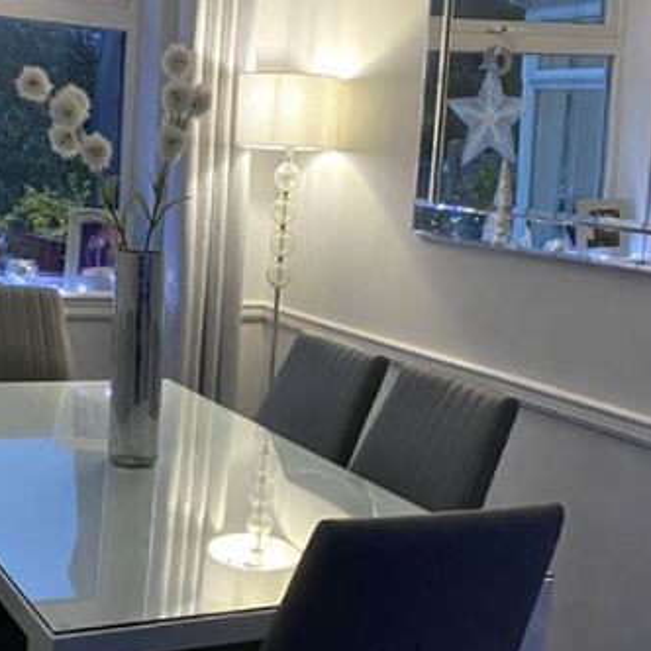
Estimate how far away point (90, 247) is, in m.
4.36
